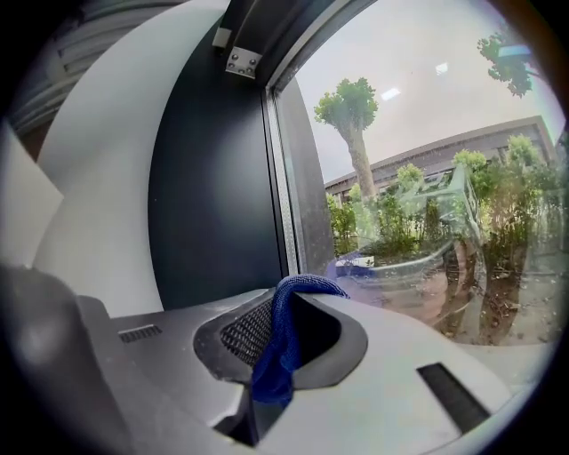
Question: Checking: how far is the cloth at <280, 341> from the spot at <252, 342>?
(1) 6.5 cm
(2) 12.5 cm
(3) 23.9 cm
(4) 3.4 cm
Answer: 4

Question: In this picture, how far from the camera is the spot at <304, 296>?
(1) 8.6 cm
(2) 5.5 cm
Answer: 1

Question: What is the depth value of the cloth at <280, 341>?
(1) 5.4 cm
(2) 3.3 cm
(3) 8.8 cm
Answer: 3

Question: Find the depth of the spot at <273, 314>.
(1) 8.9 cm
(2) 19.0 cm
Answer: 1

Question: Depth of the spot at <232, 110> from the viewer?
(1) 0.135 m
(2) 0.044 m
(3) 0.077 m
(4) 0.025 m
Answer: 1

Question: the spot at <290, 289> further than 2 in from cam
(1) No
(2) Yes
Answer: 2

